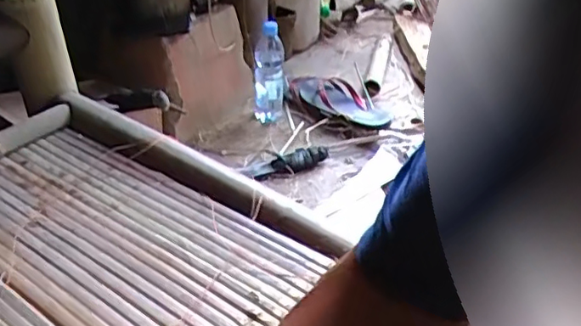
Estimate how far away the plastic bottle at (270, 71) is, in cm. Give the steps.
Opposite edges: (270, 20), (270, 123)
Actual span: about 25.7 cm
Apparent span = 123 - 20 = 103 px
Focal length: about 610 px
Depth = focal length * actual span / apparent span = 610 * 25.7 / 103 = 152.2 cm
